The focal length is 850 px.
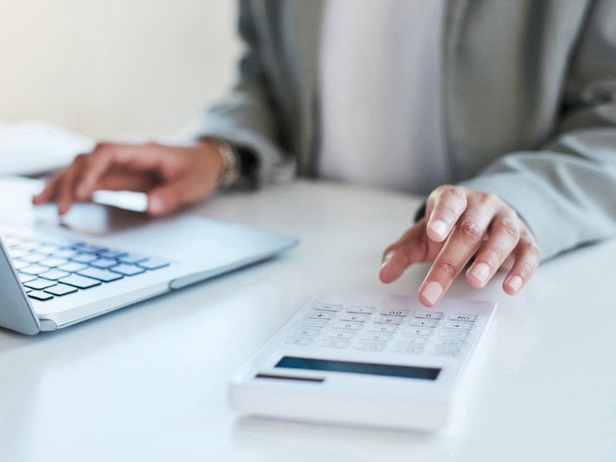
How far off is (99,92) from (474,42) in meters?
1.35

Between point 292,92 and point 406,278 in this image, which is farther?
point 292,92

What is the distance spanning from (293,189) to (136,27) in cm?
117

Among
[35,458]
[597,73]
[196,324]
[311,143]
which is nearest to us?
[35,458]

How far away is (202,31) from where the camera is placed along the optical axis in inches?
77.2

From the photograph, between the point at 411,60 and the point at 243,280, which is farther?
the point at 411,60

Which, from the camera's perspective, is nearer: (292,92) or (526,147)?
(526,147)

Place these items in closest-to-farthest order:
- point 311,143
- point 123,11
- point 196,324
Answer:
point 196,324
point 311,143
point 123,11

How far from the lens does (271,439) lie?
0.41m

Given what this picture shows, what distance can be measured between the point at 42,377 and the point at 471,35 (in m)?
0.64

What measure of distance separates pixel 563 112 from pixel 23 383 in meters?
0.71

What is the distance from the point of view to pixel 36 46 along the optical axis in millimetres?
2090

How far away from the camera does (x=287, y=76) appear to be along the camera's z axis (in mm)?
1156

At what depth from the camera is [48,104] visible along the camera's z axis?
212 cm

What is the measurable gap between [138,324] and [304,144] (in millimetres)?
586

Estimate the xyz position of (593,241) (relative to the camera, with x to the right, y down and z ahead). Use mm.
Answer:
(251, 10, 755)

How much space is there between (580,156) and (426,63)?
0.81 feet

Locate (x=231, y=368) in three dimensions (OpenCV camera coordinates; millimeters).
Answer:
(-44, 79, 489)

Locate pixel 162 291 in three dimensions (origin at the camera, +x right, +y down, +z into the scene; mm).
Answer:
(-103, 42, 602)

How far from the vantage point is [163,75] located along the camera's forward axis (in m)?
2.02

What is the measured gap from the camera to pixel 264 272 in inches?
26.3

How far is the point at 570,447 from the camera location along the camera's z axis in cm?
40

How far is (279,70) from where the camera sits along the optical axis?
116cm
